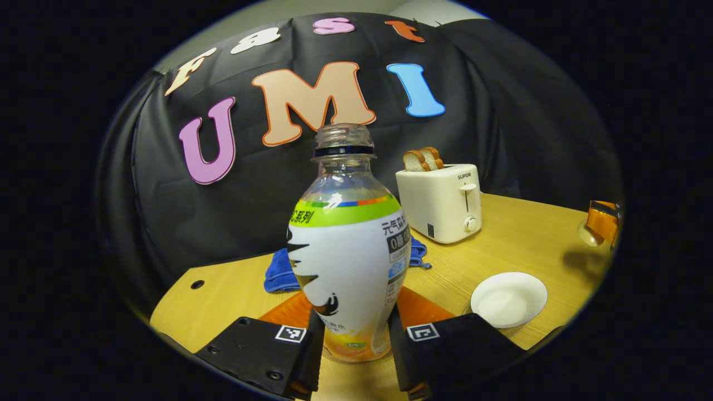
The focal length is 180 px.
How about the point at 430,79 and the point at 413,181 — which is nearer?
the point at 413,181

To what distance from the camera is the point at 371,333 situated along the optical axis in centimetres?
8.7

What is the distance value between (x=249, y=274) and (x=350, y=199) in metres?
0.445

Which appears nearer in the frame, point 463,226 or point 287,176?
point 463,226

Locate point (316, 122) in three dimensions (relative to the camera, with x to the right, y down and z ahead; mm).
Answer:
(-133, -291, 497)

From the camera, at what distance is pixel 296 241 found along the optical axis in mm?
72

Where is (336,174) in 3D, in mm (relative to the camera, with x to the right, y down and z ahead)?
(-10, -16, 81)

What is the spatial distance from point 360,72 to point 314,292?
2.381 ft

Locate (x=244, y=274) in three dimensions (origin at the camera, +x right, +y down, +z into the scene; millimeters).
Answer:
(-297, 209, 361)

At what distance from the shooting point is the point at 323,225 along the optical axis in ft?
0.223

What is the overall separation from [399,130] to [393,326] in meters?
0.639

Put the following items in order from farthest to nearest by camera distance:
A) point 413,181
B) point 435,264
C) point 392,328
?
1. point 413,181
2. point 435,264
3. point 392,328

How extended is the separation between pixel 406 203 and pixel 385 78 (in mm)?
543

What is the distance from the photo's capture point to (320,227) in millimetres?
68

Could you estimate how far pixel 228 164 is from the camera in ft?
1.546

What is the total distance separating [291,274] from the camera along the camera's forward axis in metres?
0.303

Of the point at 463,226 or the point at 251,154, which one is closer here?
the point at 463,226

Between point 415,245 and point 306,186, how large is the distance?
1.286 feet

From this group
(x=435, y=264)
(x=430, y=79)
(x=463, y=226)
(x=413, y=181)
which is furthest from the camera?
(x=430, y=79)

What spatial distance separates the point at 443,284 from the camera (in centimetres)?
22.8

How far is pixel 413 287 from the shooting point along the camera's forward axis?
240 millimetres

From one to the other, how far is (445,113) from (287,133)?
59.8 cm

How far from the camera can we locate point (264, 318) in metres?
0.069
